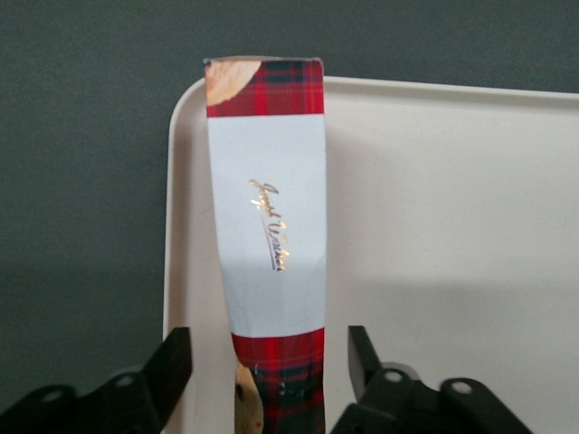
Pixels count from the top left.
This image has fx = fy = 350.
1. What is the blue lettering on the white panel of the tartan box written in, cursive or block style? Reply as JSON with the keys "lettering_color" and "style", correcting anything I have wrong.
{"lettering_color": "gold, not blue", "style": "cursive"}
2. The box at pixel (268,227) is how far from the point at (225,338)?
about 11.9 cm
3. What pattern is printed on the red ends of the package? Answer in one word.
Tartan
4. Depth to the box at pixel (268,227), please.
about 11.1 cm
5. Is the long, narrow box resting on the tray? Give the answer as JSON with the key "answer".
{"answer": "yes"}
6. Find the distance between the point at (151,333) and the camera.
about 20.8 cm
